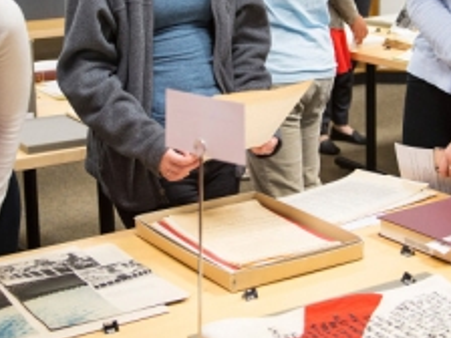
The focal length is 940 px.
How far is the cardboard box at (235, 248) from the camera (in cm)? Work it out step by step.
Endpoints: (135, 225), (363, 253)
True size ≈ 38.0 cm
Apparent size = √((363 − 135)² + (253 − 225)²) = 230 px
Distance = focal length × true size / apparent size = 940 × 38.0 / 230 = 155.3 cm
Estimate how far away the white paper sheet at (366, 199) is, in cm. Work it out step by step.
Endpoints: (280, 199), (434, 191)
True size ≈ 30.5 cm
Apparent size = √((434 − 280)² + (199 − 191)²) = 154 px
Distance = focal length × true size / apparent size = 940 × 30.5 / 154 = 186.2 cm
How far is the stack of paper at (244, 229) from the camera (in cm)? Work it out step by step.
Endpoints: (151, 226), (338, 244)
True size ≈ 32.5 cm
Apparent size = √((338 − 151)² + (244 − 226)²) = 188 px
Distance = focal length × true size / apparent size = 940 × 32.5 / 188 = 162.5 cm
